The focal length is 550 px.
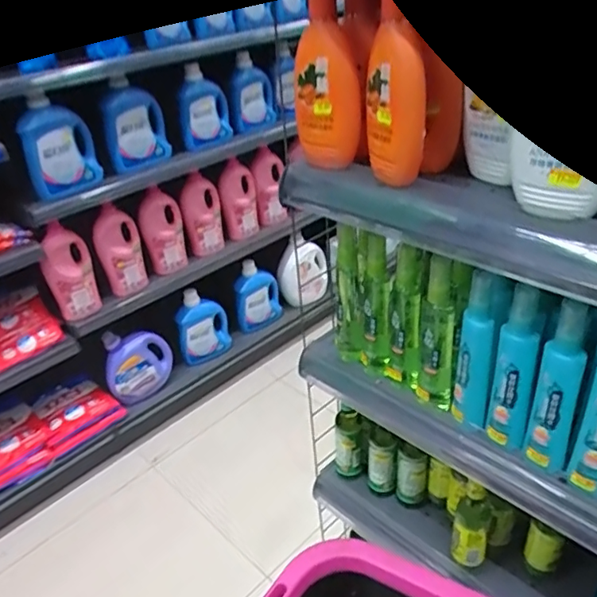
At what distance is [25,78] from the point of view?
1.676m

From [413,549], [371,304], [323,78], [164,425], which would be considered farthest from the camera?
[164,425]

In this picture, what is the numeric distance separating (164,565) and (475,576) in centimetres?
148.1

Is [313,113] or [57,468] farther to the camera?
[57,468]

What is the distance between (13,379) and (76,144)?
702 millimetres

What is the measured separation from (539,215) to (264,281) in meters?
1.817

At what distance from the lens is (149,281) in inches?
74.50

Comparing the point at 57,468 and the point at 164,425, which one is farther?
the point at 164,425

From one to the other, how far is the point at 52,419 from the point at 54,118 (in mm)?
921

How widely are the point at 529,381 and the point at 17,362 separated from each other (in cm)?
148.3

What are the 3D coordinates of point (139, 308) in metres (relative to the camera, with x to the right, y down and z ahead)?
(-0.531, 0.032, 1.851)

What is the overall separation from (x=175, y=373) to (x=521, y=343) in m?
1.680

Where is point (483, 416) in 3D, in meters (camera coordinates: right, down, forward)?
(0.183, 0.116, 0.546)

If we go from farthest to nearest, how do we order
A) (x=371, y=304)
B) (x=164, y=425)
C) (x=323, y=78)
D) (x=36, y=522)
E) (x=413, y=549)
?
(x=164, y=425) > (x=36, y=522) > (x=413, y=549) > (x=371, y=304) > (x=323, y=78)

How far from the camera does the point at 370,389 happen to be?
695 mm

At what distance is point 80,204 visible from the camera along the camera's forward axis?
1.621 meters

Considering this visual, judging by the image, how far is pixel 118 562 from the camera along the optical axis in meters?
1.790

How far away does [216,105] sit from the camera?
1.896 metres

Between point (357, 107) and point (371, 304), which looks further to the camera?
point (371, 304)

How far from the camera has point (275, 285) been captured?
225.4 cm

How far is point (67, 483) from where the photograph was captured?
1.783 m

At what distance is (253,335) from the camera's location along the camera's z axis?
2.239 meters

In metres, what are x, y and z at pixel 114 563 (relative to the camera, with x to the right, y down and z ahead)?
(-0.593, 0.854, 1.787)
